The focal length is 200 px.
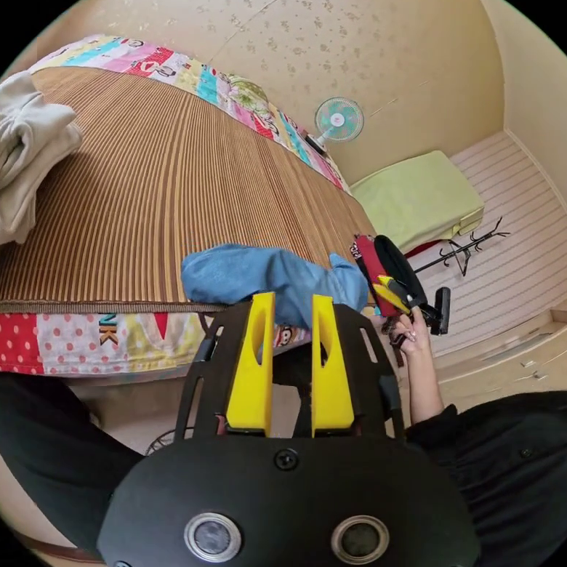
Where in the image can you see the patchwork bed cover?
(89, 340)

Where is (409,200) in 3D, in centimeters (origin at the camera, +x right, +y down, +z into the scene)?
(149.6, -103.7, 210.8)

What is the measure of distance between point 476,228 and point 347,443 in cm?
313.5

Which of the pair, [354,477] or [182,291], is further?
[182,291]

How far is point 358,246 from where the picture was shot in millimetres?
1011

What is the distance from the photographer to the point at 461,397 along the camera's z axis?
1.036 meters

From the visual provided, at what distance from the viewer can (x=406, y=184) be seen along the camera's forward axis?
211.6cm

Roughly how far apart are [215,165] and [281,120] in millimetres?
1225

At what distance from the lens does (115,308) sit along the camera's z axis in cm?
23.3

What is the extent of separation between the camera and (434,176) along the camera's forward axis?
1.923 metres

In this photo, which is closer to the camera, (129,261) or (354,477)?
(354,477)

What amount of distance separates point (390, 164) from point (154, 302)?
2938 mm

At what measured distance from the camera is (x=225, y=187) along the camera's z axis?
0.527 m

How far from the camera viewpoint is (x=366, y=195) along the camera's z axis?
8.002ft

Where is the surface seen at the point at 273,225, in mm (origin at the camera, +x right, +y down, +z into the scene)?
(-30, -172, 604)

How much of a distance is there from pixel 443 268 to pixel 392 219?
0.947 m

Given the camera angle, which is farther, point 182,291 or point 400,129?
point 400,129

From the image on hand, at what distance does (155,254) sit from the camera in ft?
1.027
